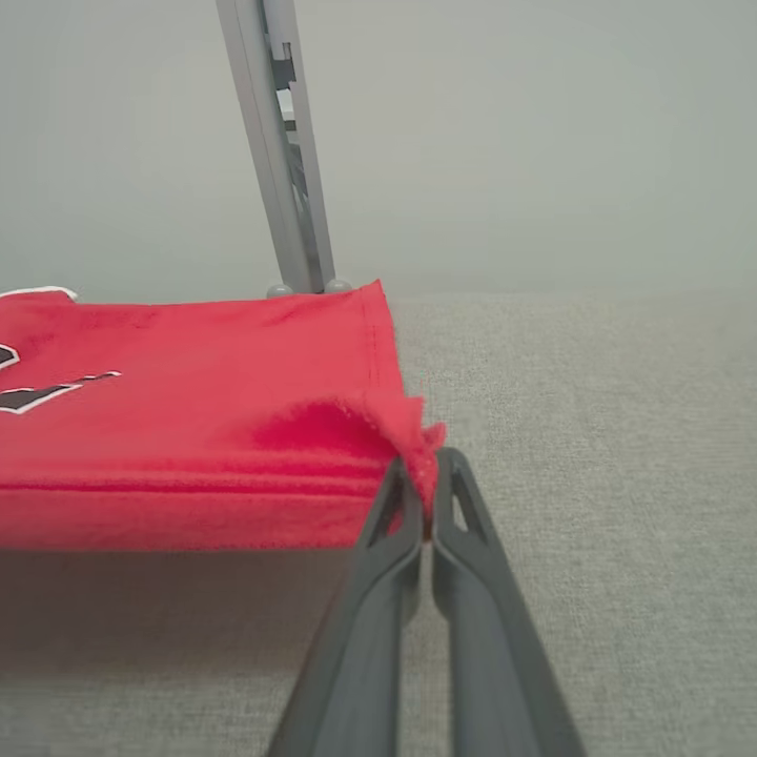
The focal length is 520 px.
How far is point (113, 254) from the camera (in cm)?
67.7
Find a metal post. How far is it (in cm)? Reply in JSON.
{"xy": [279, 159], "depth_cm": 59.6}
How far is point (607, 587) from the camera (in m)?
0.179
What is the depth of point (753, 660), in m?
0.159
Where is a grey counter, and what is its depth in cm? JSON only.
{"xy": [694, 473], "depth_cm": 21.9}
